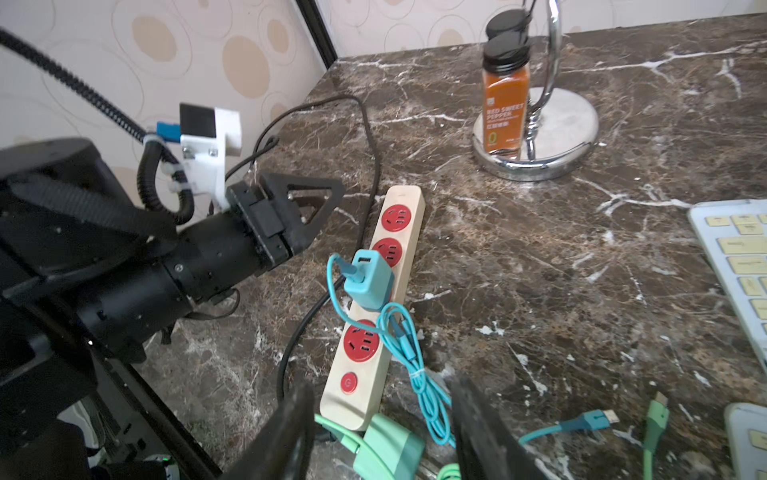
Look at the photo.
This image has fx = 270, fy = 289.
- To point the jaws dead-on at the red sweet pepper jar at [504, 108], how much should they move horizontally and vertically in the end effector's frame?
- right 0.126 m, up 0.076 m
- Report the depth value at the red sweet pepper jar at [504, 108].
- 0.280 m
